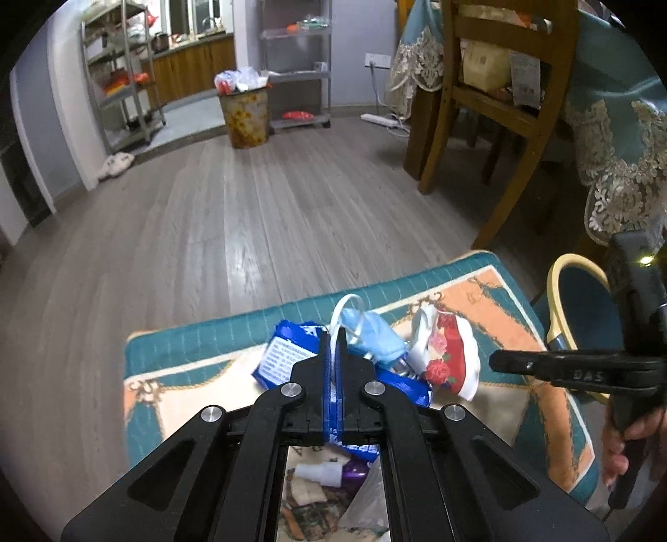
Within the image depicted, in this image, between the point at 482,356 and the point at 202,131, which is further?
the point at 202,131

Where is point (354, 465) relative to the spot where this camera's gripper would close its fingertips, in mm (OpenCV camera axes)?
(16, 114, 29)

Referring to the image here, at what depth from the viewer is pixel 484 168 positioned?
89.0 cm

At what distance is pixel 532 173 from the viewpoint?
42.1 cm

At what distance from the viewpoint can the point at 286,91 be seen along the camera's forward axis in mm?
1081

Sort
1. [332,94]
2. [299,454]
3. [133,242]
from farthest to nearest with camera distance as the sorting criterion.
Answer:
[332,94]
[133,242]
[299,454]

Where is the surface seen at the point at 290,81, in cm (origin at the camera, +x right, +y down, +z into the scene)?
(-21.1, -92.6, 95.3)

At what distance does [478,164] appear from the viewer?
3.394 ft

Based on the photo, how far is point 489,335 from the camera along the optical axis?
0.818ft

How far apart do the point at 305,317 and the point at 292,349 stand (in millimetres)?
71

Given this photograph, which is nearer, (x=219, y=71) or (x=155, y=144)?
(x=155, y=144)

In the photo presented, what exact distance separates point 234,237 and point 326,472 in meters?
0.644

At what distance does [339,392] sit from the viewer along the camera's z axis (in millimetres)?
81

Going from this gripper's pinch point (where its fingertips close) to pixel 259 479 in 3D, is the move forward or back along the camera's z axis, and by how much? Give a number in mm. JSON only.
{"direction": "back", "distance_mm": 89}

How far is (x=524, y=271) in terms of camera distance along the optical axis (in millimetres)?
617

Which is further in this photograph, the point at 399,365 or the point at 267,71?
the point at 267,71

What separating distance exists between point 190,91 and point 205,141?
1.833 metres

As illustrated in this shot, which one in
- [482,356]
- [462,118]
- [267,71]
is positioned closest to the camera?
[482,356]

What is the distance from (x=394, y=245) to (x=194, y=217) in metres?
0.631

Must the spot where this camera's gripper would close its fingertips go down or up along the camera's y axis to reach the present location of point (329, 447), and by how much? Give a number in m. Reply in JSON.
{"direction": "down", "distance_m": 0.114}

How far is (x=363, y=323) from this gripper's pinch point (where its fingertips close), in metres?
0.054

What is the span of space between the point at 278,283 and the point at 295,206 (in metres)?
0.294

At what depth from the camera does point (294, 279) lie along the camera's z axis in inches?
23.22

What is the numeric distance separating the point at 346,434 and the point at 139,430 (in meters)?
0.255

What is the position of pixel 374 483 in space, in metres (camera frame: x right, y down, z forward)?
(0.028, 0.145, 0.133)

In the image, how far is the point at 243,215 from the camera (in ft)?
2.417

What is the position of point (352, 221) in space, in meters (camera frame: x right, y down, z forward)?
(0.052, -0.155, 0.721)
